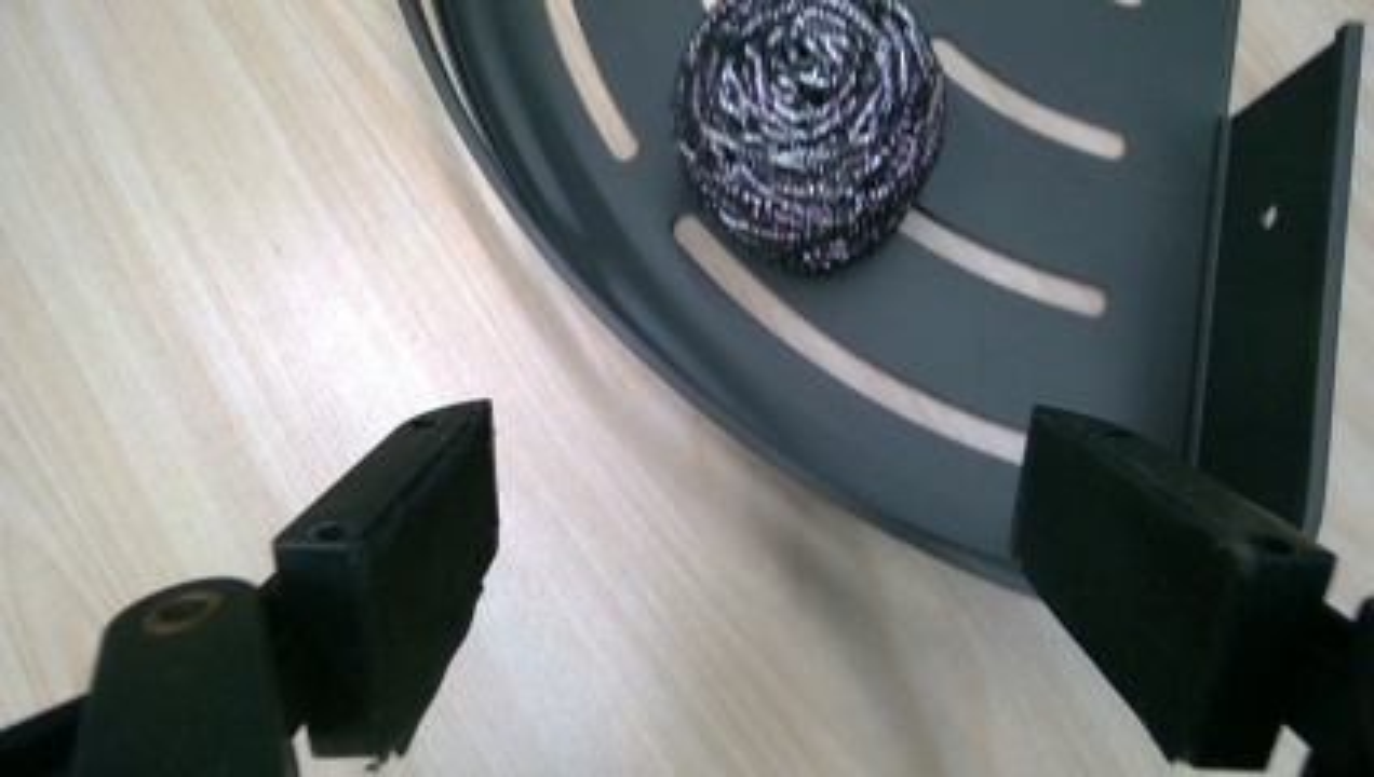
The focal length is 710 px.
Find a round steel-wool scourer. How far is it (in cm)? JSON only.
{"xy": [808, 92], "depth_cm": 14.4}
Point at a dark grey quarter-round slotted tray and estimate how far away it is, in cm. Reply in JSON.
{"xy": [1109, 218], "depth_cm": 17.5}
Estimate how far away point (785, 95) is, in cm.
14.4
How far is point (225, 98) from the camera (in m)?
0.197
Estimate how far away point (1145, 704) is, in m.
0.074
